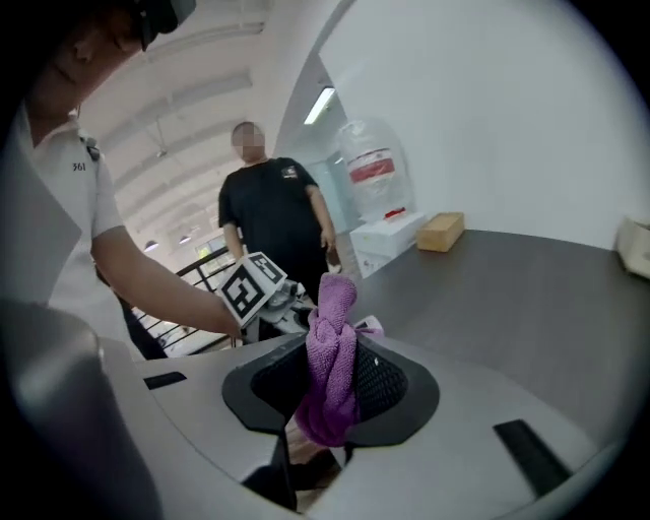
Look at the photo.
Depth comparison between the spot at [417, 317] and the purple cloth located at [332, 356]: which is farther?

the spot at [417, 317]

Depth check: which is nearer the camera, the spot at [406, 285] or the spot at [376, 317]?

the spot at [376, 317]

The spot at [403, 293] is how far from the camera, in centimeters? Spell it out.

thirty-six centimetres

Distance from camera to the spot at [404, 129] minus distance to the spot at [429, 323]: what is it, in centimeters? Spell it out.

twenty-seven centimetres

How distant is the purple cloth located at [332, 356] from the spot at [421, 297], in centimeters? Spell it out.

thirty-three centimetres

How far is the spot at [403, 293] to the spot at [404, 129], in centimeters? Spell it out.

seventy centimetres

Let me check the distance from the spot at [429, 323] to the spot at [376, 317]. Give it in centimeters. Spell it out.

eleven centimetres

